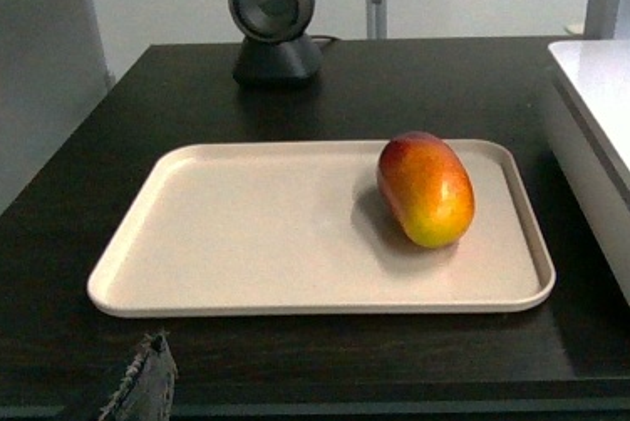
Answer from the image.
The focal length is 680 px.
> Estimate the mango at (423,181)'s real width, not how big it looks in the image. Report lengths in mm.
About 59 mm
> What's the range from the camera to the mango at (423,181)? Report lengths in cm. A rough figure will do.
About 45 cm
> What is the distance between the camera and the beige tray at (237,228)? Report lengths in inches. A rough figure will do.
About 20 in
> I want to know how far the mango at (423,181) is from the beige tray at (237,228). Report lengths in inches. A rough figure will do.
About 6 in
